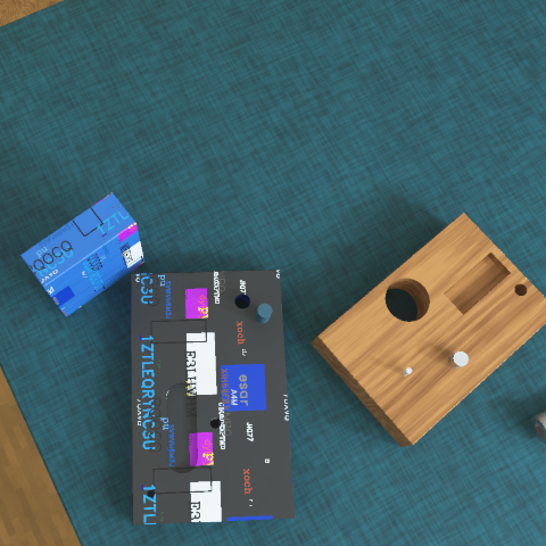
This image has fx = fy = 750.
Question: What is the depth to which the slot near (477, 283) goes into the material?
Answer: roughly 0.4 in

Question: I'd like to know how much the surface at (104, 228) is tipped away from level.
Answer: roughly 0°

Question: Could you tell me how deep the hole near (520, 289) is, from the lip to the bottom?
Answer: roughly 0.4 in

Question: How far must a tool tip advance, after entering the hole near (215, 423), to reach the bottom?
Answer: roughly 0.5 in

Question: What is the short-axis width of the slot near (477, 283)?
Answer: roughly 0.9 in

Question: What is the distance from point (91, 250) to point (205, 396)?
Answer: roughly 5.8 in

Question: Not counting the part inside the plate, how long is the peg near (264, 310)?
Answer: roughly 0.9 in

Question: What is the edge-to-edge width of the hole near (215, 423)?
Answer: roughly 0.3 in

